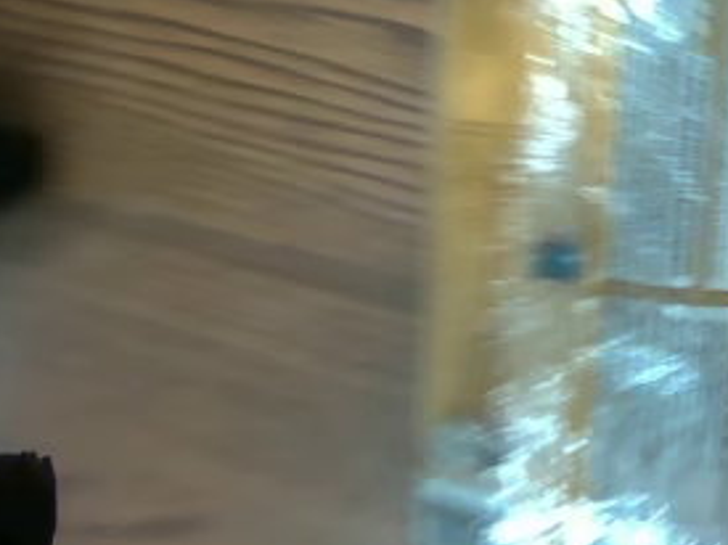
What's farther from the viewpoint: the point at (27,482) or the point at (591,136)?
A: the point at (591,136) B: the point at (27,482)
A: the point at (591,136)
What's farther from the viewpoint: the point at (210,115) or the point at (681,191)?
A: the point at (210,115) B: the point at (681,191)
A: the point at (210,115)
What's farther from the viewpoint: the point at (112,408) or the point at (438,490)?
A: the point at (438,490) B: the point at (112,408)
B: the point at (112,408)
